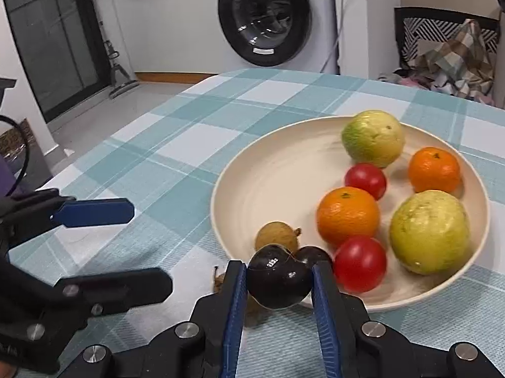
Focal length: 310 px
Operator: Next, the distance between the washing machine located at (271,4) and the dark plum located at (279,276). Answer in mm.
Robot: 1575 mm
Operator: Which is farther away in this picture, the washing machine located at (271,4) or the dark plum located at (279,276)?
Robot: the washing machine
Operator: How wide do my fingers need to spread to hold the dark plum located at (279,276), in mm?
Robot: 26 mm
